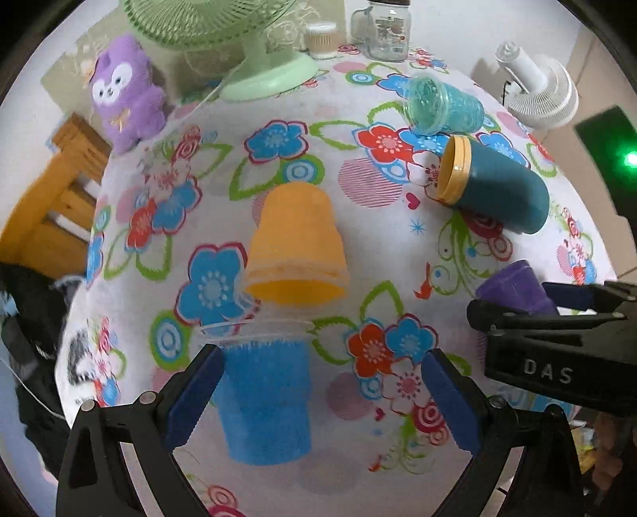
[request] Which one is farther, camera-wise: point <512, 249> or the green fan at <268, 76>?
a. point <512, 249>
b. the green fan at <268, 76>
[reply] b
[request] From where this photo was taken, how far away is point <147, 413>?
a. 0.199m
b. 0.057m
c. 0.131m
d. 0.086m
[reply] b
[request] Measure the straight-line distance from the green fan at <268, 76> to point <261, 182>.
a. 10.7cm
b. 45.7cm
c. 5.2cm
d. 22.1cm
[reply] d
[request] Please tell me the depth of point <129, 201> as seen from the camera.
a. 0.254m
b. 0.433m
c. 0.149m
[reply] a
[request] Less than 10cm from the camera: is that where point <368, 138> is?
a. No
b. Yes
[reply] a
